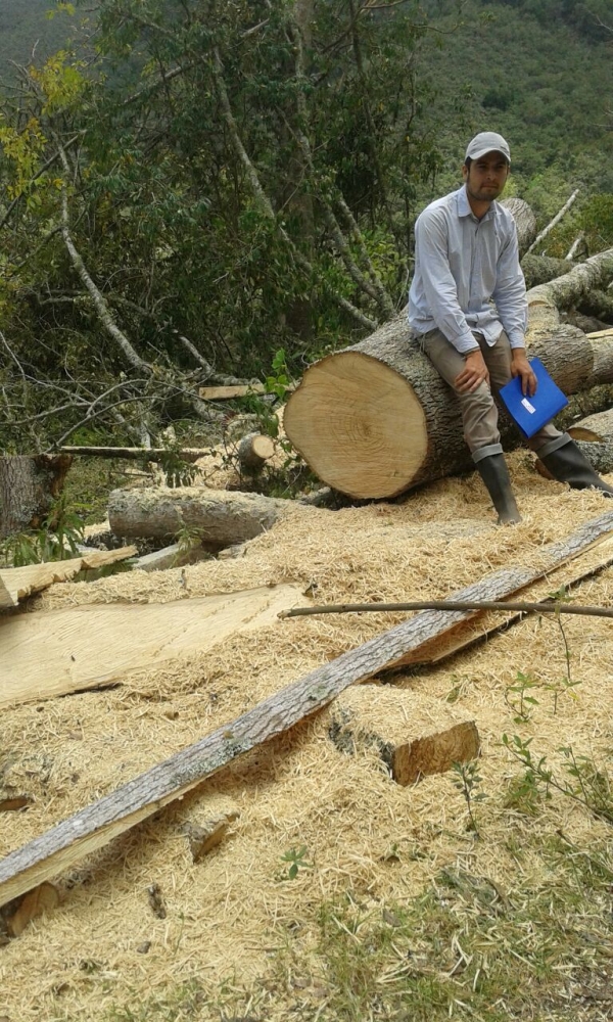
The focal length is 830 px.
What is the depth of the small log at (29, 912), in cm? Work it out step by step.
Opposite edges: (0, 928), (57, 891)
Actual span ~ 17.1 cm
Apparent span = sqrt((57 - 0)**2 + (928 - 891)**2) = 68 px
Depth = focal length * actual span / apparent span = 830 * 17.1 / 68 = 208.7 cm
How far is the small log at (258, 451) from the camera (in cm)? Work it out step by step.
Opposite edges: (256, 433), (256, 474)
Actual span ~ 25.8 cm
Apparent span = 474 - 433 = 41 px
Depth = focal length * actual span / apparent span = 830 * 25.8 / 41 = 522.3 cm
